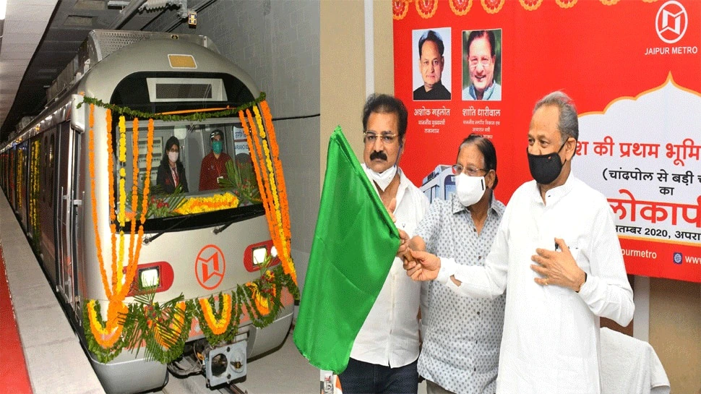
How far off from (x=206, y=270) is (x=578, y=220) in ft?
10.8

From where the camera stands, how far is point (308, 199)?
7121 mm

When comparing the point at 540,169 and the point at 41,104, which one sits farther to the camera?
the point at 41,104

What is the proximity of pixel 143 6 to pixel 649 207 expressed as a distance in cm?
791

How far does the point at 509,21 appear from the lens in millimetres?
3230

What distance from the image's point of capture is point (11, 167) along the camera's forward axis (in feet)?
47.7

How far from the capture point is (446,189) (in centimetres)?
360

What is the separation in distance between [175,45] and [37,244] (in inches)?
206

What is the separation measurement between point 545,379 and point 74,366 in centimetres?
333

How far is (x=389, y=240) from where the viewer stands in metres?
2.45

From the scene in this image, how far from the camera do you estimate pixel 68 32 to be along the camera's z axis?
1138 centimetres

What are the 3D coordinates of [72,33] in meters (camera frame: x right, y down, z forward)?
(-5.19, -3.05, 11.49)

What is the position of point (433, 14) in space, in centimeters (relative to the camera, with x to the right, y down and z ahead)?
(48, -105, 354)

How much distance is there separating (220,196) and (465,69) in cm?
238

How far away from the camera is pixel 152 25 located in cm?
1201

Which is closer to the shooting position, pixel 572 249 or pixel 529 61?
pixel 572 249

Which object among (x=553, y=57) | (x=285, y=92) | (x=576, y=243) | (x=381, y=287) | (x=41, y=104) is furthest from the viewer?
(x=41, y=104)

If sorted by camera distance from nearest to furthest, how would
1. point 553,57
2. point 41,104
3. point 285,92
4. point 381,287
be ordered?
1. point 381,287
2. point 553,57
3. point 285,92
4. point 41,104

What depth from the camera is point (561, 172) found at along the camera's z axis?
219 cm

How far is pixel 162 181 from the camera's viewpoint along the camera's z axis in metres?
4.70

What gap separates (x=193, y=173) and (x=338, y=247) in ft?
8.52

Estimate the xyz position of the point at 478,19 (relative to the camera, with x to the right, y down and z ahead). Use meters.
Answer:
(0.70, -0.97, 3.36)

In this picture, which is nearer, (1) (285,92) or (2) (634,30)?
(2) (634,30)
